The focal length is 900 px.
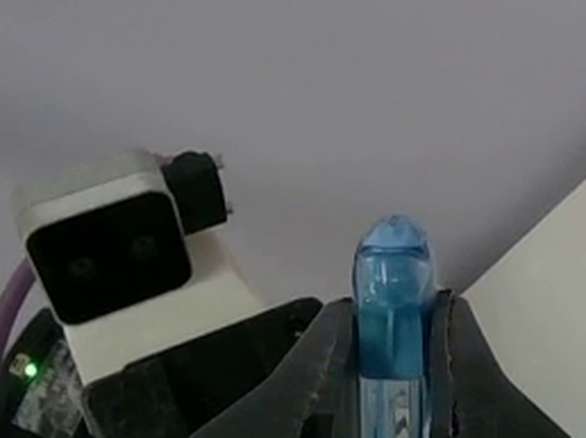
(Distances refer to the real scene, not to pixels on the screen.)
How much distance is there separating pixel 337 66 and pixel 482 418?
1.889ft

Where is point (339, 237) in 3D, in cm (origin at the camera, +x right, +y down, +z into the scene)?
(3.9, 1.5, 73.7)

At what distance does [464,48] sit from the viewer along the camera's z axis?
0.640m

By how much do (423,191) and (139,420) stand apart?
49.6 centimetres

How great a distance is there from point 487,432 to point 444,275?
0.680 meters

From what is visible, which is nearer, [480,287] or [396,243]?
[396,243]

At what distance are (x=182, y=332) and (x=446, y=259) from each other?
516 millimetres

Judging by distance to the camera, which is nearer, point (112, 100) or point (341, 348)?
point (341, 348)

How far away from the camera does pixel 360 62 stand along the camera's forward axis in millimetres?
649

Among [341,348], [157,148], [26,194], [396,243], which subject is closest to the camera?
[341,348]

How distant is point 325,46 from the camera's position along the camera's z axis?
2.108 ft

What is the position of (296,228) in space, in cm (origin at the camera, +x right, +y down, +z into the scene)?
(0.5, 0.7, 73.4)

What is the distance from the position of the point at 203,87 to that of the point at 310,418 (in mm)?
583

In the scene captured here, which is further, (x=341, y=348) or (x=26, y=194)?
(x=26, y=194)

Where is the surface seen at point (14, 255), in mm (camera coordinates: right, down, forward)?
(-217, 28, 750)

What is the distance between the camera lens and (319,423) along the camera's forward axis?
93mm

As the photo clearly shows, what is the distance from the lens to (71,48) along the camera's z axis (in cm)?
64.6

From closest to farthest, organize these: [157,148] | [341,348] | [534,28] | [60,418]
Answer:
[341,348]
[60,418]
[534,28]
[157,148]

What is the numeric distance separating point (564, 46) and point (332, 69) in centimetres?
17.1

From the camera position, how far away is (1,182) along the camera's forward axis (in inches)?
27.98

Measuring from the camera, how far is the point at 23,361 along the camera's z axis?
329mm

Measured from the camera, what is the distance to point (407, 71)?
25.69 inches

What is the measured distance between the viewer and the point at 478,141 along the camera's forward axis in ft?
2.243
